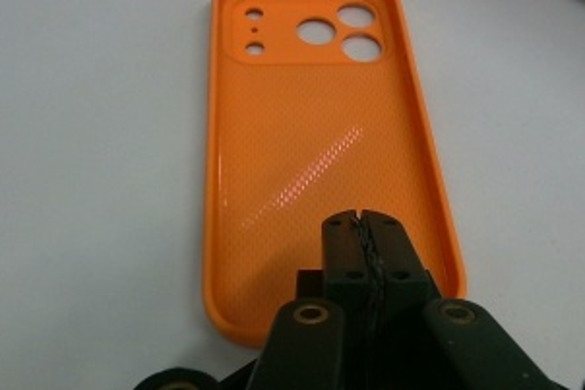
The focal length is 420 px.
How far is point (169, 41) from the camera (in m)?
0.17
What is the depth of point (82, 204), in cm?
13.5
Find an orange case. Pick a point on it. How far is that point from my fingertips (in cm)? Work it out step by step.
Where the fingertips would meet: pixel (355, 261), depth ≈ 11.4 cm
Orange case: pixel (320, 142), depth ≈ 15.0 cm
Forward = object depth - fingertip depth = 15.0 - 11.4 = 3.6 cm
Right of the fingertips ≈ -0.9 cm
Down from the fingertips ≈ -4.0 cm
Distance = √(forward² + right² + down²) = √(3.6² + (-0.9)² + (-4.0)²) = 5.5 cm
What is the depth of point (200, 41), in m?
0.17
